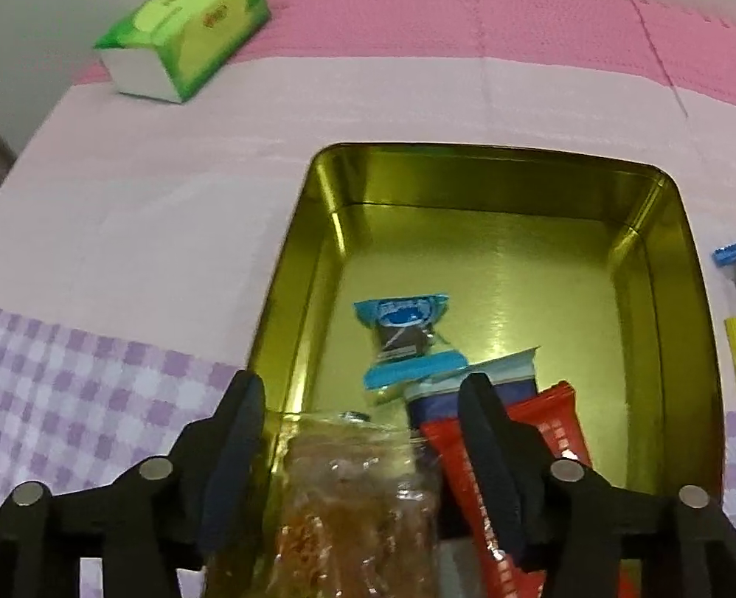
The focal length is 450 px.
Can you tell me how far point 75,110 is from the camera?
341mm

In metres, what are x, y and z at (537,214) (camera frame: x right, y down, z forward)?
(0.090, -0.043, 0.226)

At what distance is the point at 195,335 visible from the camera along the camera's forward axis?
0.218 meters

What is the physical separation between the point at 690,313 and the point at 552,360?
0.067 metres

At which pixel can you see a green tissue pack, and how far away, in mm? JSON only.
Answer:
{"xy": [183, 39], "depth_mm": 280}

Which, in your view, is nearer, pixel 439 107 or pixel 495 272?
pixel 495 272

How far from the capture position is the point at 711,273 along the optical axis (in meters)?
0.198

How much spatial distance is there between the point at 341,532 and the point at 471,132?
0.751 feet

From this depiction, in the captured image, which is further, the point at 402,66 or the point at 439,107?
the point at 402,66

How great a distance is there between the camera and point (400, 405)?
192 mm

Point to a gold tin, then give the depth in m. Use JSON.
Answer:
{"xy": [666, 235], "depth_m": 0.180}

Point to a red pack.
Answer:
(548, 428)

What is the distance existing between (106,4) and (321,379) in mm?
555

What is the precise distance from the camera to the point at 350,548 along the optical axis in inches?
5.45

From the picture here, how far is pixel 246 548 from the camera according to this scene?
0.487 ft

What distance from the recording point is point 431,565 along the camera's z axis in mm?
141

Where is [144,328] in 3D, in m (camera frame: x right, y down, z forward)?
(-0.119, 0.018, 0.223)

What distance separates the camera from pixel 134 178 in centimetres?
28.0

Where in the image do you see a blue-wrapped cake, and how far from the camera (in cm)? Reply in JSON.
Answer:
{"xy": [405, 338], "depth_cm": 18.1}

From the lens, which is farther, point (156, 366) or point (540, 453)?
point (156, 366)

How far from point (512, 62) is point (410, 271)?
191 mm
